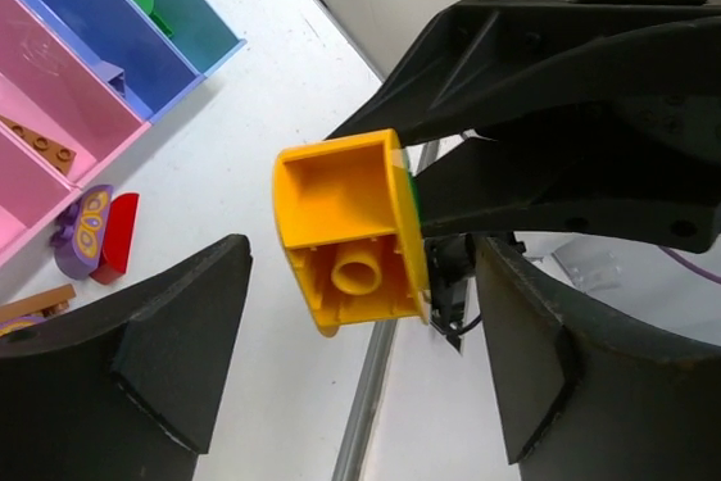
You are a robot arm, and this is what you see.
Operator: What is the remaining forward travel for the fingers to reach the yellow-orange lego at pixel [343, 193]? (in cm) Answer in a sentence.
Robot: The axial distance from the jaws to the yellow-orange lego is 0.5 cm.
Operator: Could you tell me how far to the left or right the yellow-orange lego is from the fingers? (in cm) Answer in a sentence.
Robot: The lateral offset of the yellow-orange lego from the gripper fingertips is 0.4 cm to the left.
